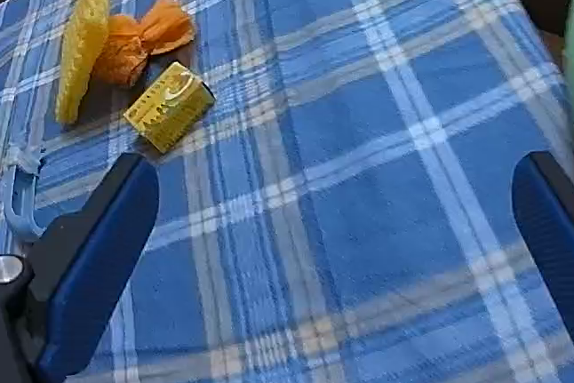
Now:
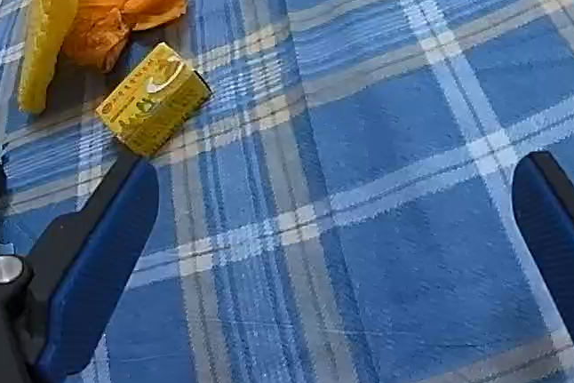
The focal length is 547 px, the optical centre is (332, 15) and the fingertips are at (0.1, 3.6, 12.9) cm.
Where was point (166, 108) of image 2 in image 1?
[180, 111]
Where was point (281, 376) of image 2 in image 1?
[267, 305]
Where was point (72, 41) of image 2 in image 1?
[102, 63]
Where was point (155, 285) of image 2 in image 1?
[171, 246]
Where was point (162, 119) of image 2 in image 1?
[177, 119]
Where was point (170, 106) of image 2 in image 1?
[183, 110]
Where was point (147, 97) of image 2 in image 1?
[164, 103]
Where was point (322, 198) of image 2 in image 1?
[299, 172]
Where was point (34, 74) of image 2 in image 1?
[70, 90]
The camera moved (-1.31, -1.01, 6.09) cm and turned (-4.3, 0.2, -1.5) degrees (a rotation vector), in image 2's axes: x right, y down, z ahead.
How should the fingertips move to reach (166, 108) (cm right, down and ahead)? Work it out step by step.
Same point in image 1: (180, 111)
Lens distortion: small
With the camera's turn undone = (180, 111) rotated by (4.3, -0.2, 1.5) degrees = (178, 65)
Shift in y = 65 − 108 = -43 px
Pixels from centre = 65 − 15 = 50 px
Depth = (focal length × move down − pixels from centre × move ahead) ÷ shift = (547 × (-1.01) − 50 × 6.09) ÷ (-43) = (-552.47 − 304.5) ÷ (-43) = -856.97 ÷ (-43) = 19.9 cm
Right of the camera ≈ -6.3 cm
Down from the camera ≈ 3.5 cm
Offset = (right, down, depth) − fingertips = (-6.3, 3.5, 19.9) − (0.1, 3.6, 12.9) = (-6.4, -0.1, 7.0) cm
Between the fingers? no
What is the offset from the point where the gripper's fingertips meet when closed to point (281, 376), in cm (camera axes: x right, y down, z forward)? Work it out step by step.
Same point in image 1: (267, 305)
Lens distortion: too large to triangulate
Depth by eye ≈ 13.5 cm
Right of the camera ≈ -1.5 cm
Down from the camera ≈ 10.6 cm
Offset = (right, down, depth) − fingertips = (-1.5, 10.6, 13.5) − (0.1, 3.6, 12.9) = (-1.6, 7.0, 0.6) cm
Between the fingers? no
